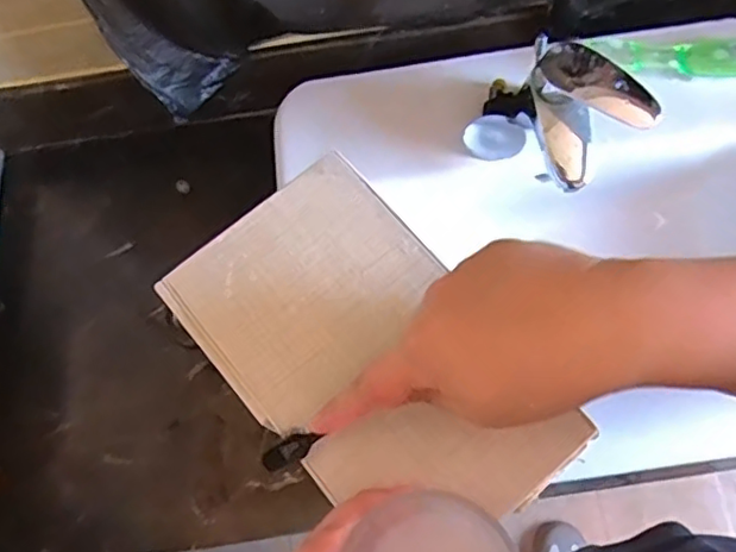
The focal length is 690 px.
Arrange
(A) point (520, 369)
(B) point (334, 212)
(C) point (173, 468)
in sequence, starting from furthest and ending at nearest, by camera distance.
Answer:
(C) point (173, 468)
(B) point (334, 212)
(A) point (520, 369)

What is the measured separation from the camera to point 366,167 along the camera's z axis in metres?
0.726

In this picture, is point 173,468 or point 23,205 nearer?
point 173,468

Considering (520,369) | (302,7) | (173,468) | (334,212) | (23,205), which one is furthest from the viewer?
(23,205)

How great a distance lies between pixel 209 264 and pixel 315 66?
1.421 feet

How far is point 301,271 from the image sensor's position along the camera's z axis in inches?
15.82

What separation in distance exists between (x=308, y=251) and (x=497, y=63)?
0.413 meters

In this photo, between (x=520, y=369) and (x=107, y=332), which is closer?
(x=520, y=369)

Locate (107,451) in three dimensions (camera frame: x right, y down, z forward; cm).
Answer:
(-26.7, 18.0, 70.9)

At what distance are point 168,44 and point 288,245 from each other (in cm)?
38.5

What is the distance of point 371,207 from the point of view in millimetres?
412

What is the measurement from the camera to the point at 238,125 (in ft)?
2.689

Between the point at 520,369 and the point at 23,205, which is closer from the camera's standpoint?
the point at 520,369

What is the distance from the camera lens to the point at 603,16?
0.742m

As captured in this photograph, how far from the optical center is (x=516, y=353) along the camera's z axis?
290 millimetres

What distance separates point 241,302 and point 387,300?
0.274ft

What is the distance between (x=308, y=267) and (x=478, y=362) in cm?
14.1

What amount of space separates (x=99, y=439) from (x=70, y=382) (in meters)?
0.069

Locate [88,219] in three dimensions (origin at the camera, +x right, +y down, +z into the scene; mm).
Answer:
(-323, -65, 799)

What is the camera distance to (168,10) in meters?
0.626

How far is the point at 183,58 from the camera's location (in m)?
0.706

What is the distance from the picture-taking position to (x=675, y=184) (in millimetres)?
717

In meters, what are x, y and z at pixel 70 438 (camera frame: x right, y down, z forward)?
(-0.303, 0.166, 0.705)
